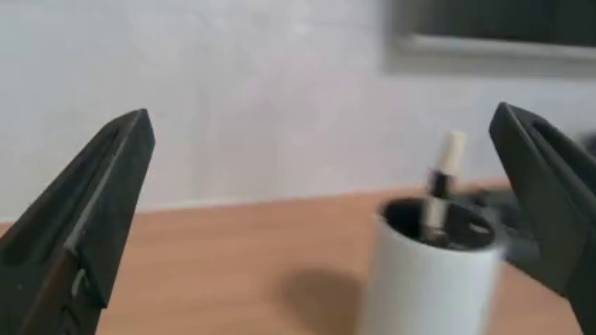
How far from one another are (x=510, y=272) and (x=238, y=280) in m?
0.457

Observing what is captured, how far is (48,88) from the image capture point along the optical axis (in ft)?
2.411

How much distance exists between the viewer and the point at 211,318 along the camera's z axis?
58.4 centimetres

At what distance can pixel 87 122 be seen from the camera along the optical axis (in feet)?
2.543

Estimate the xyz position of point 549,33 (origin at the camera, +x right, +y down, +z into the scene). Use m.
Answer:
(0.537, -0.287, 0.962)

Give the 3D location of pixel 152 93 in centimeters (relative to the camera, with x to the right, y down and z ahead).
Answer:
(-26.1, -13.2, 80.6)

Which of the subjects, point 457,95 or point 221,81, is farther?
point 457,95

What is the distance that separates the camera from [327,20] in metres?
0.889

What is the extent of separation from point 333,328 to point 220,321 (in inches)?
5.66

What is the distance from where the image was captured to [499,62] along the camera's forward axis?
3.630ft

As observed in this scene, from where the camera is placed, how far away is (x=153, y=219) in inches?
32.34

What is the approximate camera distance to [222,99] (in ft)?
2.837

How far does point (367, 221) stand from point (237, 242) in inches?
10.92

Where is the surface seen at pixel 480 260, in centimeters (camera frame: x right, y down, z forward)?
(18.3, 9.3, 46.6)

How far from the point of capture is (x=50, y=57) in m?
0.720

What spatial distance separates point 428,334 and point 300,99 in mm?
557

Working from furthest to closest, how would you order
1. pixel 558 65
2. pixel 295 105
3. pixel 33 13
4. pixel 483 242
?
1. pixel 558 65
2. pixel 295 105
3. pixel 33 13
4. pixel 483 242

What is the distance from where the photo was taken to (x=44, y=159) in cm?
77.2

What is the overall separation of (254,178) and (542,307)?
22.01 inches

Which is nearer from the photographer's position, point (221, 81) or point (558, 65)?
point (221, 81)

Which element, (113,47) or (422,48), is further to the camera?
(422,48)

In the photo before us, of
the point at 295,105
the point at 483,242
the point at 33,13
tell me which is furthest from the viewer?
the point at 295,105

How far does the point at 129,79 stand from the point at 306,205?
429mm
